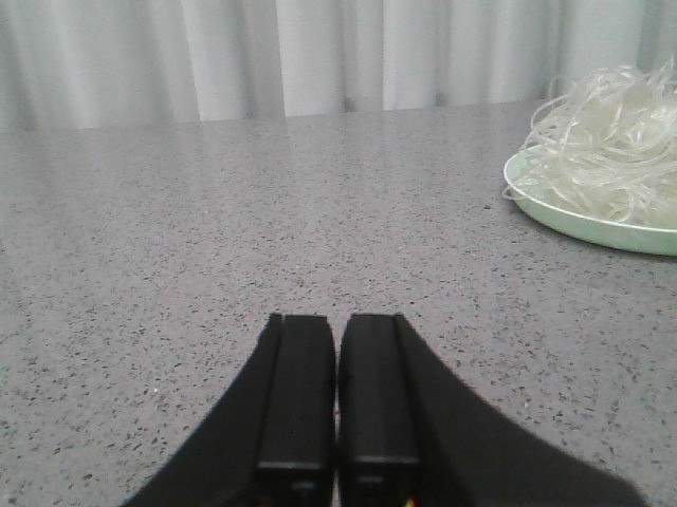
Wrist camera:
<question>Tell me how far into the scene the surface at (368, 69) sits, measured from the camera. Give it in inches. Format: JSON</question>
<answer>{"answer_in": 28.0}</answer>
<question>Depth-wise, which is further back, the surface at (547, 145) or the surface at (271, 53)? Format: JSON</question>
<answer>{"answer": "surface at (271, 53)"}</answer>
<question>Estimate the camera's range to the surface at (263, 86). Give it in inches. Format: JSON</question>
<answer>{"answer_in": 28.8}</answer>
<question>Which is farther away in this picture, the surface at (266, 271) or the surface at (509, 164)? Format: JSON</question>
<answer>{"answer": "surface at (509, 164)"}</answer>
